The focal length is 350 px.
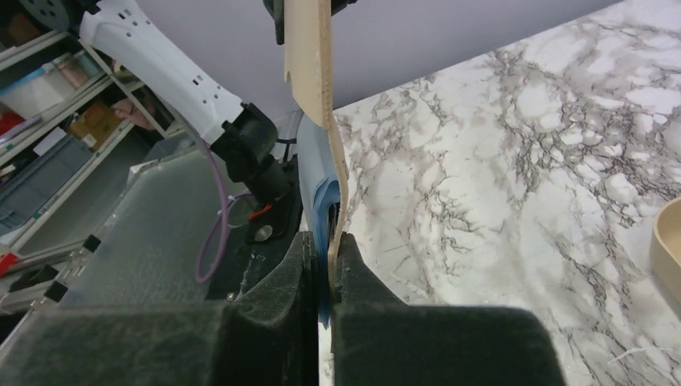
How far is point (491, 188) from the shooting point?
0.400 meters

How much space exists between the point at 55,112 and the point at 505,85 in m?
2.383

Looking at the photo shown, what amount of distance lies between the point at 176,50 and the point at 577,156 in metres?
0.500

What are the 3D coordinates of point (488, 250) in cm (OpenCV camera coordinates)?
(14.6, 5.5, 34.6)

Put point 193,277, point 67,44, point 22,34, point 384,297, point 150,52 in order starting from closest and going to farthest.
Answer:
1. point 384,297
2. point 150,52
3. point 193,277
4. point 22,34
5. point 67,44

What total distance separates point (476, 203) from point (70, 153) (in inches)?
89.82

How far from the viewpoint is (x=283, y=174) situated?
0.550 m

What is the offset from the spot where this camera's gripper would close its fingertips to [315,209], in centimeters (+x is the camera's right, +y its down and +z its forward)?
(-0.4, -1.4, -3.6)

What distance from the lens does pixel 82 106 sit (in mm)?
2128

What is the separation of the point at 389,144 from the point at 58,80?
7.800 ft

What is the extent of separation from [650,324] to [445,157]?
27.8 cm

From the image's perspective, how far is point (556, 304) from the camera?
28.4 cm

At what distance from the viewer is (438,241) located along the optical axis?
14.93 inches

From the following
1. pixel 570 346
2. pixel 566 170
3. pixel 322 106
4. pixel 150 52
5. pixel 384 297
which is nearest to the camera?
pixel 384 297

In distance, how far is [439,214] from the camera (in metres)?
0.406

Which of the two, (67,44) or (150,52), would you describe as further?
(67,44)

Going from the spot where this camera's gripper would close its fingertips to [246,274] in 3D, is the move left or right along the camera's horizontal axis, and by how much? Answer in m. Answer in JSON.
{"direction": "left", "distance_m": 0.124}

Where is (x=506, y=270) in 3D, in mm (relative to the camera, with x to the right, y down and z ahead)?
(153, 70, 323)

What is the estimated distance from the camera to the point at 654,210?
0.304 metres

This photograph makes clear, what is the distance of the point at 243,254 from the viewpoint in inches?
19.78

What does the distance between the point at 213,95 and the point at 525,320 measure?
1.618 ft

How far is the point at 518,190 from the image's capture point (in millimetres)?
381

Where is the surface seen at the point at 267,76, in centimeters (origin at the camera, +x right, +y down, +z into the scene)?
(-16.2, -25.4, 74.6)

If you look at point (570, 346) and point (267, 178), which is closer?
point (570, 346)

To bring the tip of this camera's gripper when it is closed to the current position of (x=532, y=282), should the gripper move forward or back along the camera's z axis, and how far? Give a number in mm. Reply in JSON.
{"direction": "forward", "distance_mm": 155}

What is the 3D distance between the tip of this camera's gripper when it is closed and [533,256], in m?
0.255
